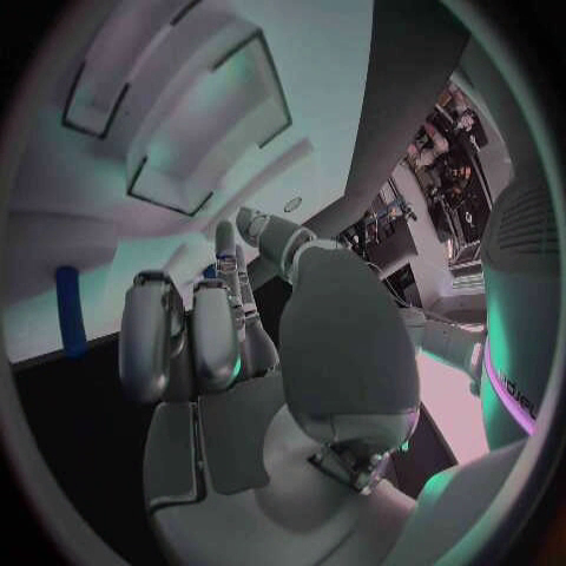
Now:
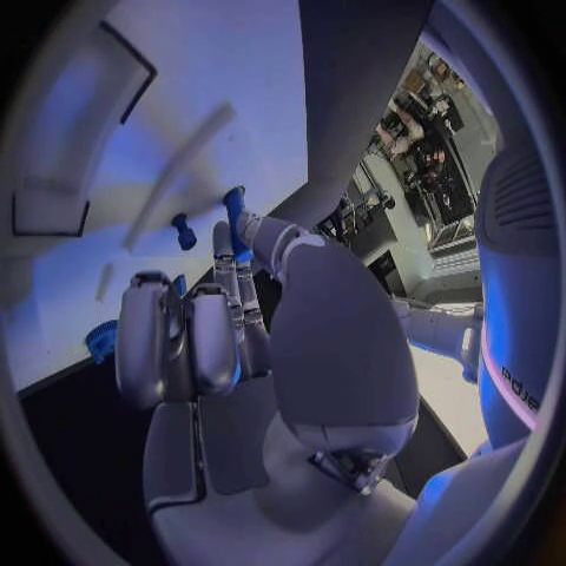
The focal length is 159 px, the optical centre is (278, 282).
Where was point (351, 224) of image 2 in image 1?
[374, 234]
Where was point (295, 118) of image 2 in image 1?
[345, 148]
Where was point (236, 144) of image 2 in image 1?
[303, 165]
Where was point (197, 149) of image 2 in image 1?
[279, 165]
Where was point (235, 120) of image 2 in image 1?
[307, 149]
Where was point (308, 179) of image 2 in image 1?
[344, 193]
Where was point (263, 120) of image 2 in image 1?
[324, 150]
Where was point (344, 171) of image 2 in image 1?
[373, 186]
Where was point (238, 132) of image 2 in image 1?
[307, 157]
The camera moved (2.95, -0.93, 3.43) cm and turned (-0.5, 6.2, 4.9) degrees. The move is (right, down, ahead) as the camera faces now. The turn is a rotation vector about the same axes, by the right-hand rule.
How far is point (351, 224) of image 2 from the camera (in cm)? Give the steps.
Same point in image 1: (374, 234)
Lens distortion: too large to triangulate
Estimated depth ≈ 135.9 cm
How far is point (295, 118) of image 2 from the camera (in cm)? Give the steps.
Same point in image 1: (345, 148)
Lens distortion: too large to triangulate
Estimated depth ≈ 9.7 cm
